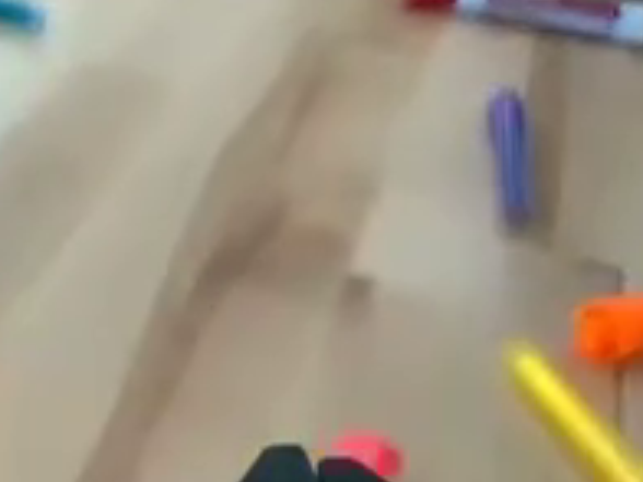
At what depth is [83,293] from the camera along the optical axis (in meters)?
0.303

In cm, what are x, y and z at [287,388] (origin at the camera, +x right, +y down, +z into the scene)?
(-1.0, 4.0, 28.5)

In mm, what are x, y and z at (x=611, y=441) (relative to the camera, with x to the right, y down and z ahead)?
(75, 52, 281)

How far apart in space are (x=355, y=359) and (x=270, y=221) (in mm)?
69

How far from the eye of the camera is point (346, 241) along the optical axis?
0.348 meters

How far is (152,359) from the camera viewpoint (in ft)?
0.936

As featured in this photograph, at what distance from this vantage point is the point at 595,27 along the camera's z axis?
51.5cm

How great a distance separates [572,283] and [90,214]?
15.7cm

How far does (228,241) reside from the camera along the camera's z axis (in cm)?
33.7

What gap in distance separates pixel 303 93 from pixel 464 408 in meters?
0.177

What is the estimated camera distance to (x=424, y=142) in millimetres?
412

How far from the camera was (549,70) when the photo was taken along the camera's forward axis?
484 mm

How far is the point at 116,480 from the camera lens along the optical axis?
248 mm

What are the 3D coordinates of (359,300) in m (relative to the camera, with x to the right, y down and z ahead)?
(0.011, 0.018, 0.323)

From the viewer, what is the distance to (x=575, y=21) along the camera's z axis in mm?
514
